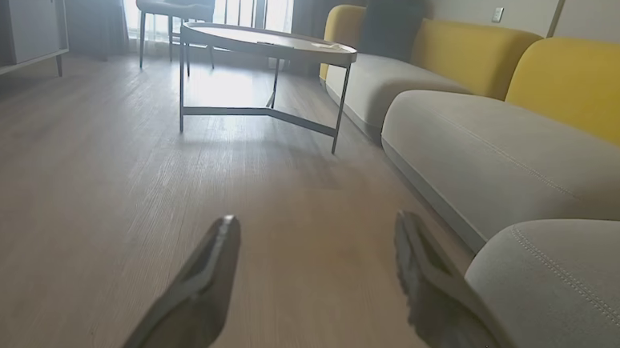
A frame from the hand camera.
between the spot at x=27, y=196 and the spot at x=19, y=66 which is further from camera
The spot at x=19, y=66 is deeper.

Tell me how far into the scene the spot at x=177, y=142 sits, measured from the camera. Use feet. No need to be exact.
Close to 6 feet.

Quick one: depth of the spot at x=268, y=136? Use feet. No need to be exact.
Maybe 6 feet.

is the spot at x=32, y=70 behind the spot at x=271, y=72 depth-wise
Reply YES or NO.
NO

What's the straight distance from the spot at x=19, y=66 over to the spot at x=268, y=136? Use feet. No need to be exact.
Straight line: 4 feet.

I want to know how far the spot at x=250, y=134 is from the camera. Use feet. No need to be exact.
6 feet.

